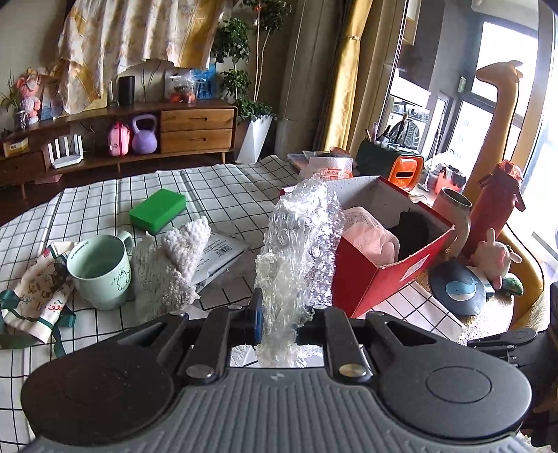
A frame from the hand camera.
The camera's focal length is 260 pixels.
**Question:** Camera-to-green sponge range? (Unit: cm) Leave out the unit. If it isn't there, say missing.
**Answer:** 42.6

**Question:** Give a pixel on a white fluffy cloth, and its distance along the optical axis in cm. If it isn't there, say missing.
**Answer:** (167, 265), 28.9 centimetres

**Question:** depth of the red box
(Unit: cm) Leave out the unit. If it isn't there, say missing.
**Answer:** 28.2

